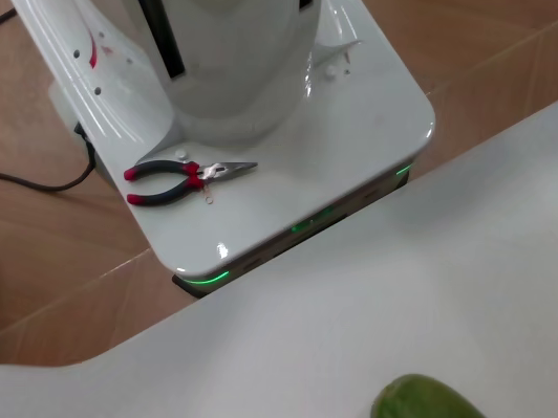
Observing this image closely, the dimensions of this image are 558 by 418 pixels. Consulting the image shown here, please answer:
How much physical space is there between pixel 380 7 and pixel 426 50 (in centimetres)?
10.5

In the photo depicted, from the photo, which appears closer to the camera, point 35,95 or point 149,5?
point 149,5

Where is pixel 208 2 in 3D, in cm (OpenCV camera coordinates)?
(-6.1, -17.8, 55.2)

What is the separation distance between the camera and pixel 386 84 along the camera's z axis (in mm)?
805

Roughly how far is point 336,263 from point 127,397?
99 mm

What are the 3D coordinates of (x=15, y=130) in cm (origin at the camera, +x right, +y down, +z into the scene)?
(-42.6, -12.7, 104.6)

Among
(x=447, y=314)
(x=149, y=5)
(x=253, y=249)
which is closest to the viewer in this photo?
(x=447, y=314)

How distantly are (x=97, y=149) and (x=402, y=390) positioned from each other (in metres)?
0.641

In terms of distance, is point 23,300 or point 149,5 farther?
point 23,300

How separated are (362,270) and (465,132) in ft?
2.659

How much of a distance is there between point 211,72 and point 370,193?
0.937 feet

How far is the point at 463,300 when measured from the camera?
0.264 m

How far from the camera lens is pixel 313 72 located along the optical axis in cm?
80.3

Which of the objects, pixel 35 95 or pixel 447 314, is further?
pixel 35 95

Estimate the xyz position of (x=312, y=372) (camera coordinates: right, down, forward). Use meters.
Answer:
(0.013, 0.067, 0.258)

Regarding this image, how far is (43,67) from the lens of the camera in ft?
3.492

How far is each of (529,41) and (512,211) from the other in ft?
2.885

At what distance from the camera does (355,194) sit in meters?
0.797

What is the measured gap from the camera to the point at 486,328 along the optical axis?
26.3 cm

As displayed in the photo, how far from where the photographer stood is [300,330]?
26.0 cm

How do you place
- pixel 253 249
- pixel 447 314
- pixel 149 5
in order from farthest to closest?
1. pixel 253 249
2. pixel 149 5
3. pixel 447 314

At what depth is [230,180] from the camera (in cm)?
77.9

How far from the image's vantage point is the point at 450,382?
0.845ft
